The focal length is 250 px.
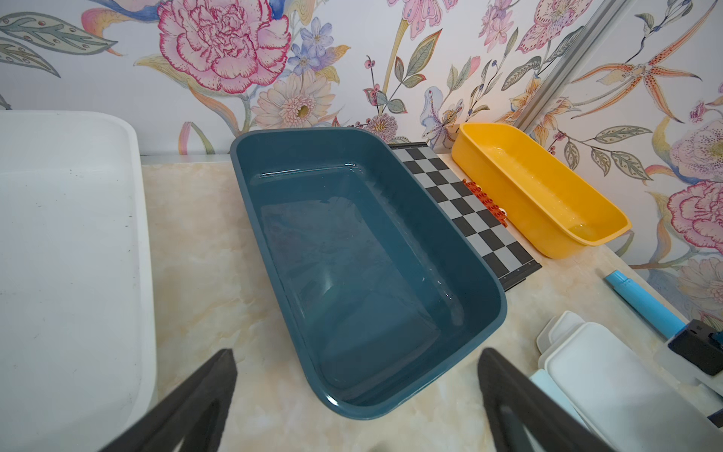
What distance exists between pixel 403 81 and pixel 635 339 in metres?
0.568

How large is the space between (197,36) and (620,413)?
0.680 metres

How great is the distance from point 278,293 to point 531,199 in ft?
1.494

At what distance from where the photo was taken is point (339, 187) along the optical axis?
43.0 cm

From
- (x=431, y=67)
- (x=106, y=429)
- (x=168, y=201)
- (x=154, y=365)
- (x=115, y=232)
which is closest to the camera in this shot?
(x=154, y=365)

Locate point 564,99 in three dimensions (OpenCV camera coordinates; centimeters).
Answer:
(53.6, -29.3, 65.7)

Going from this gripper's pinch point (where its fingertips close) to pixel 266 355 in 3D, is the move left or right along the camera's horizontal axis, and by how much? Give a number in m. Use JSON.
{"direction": "left", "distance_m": 0.091}

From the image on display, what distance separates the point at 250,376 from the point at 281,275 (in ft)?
0.327

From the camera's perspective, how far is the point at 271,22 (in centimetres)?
34.1

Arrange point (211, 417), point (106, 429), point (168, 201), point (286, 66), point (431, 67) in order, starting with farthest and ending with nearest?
point (431, 67), point (286, 66), point (168, 201), point (106, 429), point (211, 417)

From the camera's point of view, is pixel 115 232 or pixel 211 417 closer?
pixel 211 417

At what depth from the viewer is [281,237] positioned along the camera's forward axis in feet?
1.105

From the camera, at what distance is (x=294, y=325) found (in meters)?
0.208

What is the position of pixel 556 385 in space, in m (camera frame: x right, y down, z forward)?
(0.248, 0.194, 0.317)

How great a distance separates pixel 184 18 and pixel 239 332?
13.71 inches

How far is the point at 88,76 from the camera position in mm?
305

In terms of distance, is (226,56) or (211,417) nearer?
(211,417)

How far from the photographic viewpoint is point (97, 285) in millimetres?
246

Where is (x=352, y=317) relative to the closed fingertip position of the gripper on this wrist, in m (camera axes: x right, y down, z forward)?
(-0.007, 0.056, 0.201)

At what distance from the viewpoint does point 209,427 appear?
81 mm

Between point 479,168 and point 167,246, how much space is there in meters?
0.557

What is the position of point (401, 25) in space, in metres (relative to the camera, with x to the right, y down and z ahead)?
(0.070, -0.297, 0.414)

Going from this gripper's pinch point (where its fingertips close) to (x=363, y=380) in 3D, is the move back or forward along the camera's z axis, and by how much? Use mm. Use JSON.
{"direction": "forward", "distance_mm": 163}

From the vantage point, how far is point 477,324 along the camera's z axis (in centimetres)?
29.5

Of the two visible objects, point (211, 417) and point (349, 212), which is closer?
point (211, 417)

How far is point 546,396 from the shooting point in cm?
7.0

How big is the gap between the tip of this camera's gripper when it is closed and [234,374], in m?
0.047
